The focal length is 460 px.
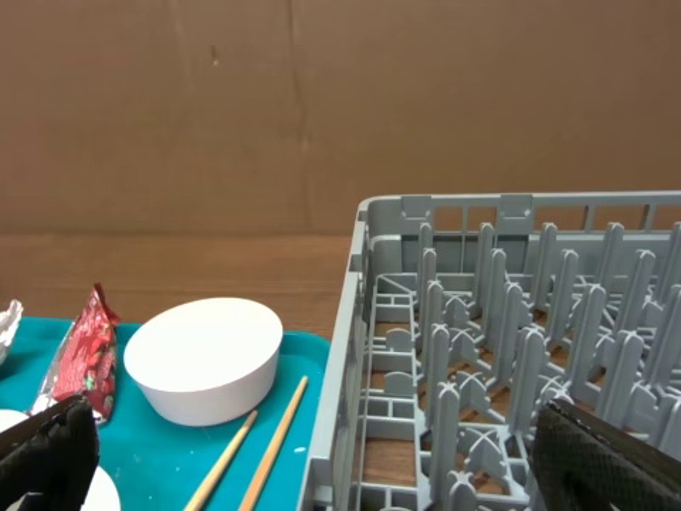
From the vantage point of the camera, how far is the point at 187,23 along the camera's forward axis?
0.534m

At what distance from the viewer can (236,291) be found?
0.509 meters

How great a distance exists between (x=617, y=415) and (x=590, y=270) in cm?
19.9

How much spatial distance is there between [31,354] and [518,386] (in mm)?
417

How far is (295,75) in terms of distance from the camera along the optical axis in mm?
547

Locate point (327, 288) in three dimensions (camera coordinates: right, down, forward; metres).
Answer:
(-0.015, 0.036, 0.503)

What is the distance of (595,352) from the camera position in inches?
13.22

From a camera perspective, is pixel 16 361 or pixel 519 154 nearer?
pixel 16 361

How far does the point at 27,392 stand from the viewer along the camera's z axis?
367mm

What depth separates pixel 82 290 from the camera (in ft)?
1.725

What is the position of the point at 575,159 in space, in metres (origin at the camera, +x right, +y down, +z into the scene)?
(0.277, -0.114, 0.559)

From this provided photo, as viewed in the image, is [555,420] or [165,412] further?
[165,412]

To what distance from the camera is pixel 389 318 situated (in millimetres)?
442

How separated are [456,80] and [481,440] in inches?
16.15

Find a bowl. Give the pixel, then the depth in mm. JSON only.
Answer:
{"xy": [205, 359], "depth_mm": 366}

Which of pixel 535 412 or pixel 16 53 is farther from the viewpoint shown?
pixel 16 53

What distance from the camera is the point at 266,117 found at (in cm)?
57.4

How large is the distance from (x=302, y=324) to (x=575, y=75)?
40.4 centimetres
